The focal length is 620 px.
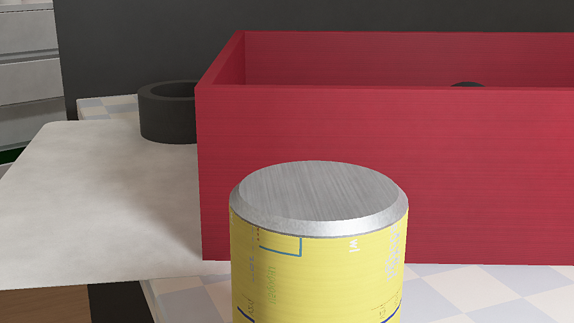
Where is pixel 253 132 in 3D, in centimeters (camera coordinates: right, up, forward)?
(-2.1, 1.8, 38.9)

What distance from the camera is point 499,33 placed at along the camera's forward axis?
0.61 m

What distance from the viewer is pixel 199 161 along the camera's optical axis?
396mm

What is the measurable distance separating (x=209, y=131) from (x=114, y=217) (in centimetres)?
14.4

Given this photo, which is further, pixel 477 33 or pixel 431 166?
pixel 477 33

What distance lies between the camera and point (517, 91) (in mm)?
376

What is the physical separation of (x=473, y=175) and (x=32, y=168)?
0.41 meters

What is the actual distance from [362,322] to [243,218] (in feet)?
0.20

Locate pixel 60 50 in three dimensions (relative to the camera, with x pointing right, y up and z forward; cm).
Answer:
(-33.4, 16.3, 91.0)

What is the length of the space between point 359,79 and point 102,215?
0.29 meters

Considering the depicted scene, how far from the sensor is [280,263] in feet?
0.75

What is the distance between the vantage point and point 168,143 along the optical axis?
660 mm

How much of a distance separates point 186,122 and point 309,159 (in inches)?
11.31

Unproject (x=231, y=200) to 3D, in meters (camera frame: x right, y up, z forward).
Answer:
(-0.023, -0.016, 0.250)

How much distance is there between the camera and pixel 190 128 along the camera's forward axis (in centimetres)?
65.5

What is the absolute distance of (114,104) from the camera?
0.82 m

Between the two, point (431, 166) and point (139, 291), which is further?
point (139, 291)

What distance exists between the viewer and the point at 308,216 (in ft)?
0.75

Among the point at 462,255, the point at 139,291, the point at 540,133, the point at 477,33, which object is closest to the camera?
the point at 540,133

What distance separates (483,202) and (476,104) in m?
0.07

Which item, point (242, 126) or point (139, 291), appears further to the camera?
point (139, 291)

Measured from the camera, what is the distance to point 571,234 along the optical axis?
16.05 inches

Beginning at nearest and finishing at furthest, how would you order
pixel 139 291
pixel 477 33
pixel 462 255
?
pixel 462 255 → pixel 477 33 → pixel 139 291
